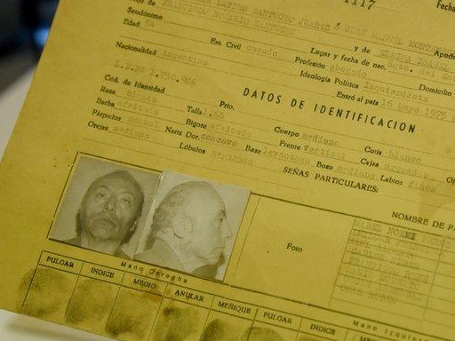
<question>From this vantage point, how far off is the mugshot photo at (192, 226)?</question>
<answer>Roughly 48.9cm.</answer>
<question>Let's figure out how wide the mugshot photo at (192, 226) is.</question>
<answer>Maybe 4.3cm.</answer>
